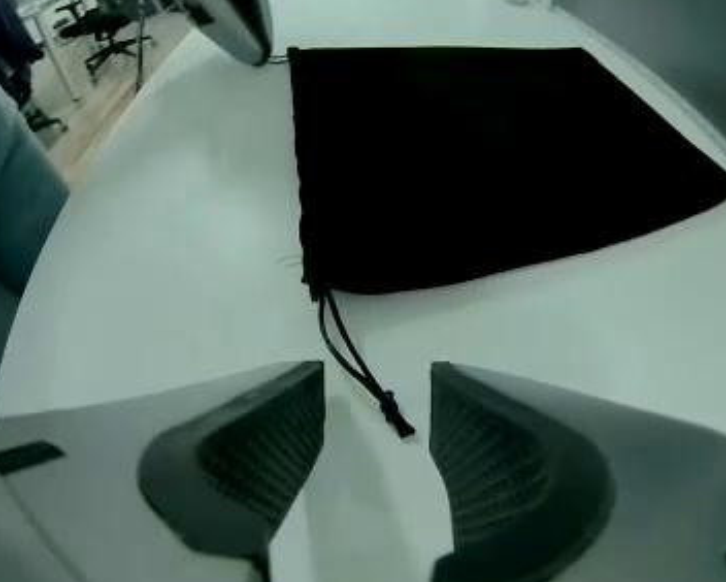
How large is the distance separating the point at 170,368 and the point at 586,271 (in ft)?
0.673

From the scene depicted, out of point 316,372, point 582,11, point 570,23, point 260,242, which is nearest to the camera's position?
point 316,372

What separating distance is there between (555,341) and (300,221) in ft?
0.452

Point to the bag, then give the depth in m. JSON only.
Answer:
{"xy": [487, 151], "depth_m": 0.174}

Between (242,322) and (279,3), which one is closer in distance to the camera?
(242,322)

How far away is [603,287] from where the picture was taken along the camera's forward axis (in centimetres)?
13.7

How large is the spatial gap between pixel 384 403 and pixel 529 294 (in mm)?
82

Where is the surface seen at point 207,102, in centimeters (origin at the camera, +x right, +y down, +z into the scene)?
(-13.5, -15.1, 21.6)

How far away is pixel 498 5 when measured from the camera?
0.337 meters

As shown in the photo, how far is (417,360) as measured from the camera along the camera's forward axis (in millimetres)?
130

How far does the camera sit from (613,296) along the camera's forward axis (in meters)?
0.135

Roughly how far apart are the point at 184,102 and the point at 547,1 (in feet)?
1.921

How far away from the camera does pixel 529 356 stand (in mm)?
127

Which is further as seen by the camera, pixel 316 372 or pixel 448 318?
pixel 448 318

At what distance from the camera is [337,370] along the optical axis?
13.0 centimetres

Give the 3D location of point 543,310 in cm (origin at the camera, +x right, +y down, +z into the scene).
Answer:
(8.3, 1.2, 13.5)

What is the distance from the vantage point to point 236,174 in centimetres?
17.8

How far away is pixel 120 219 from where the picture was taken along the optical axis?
0.167 metres
